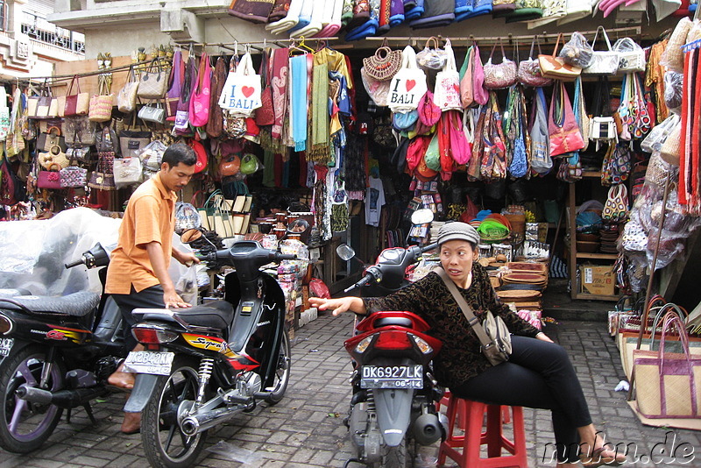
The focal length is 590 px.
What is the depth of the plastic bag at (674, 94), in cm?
426.0
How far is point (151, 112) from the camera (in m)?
7.34
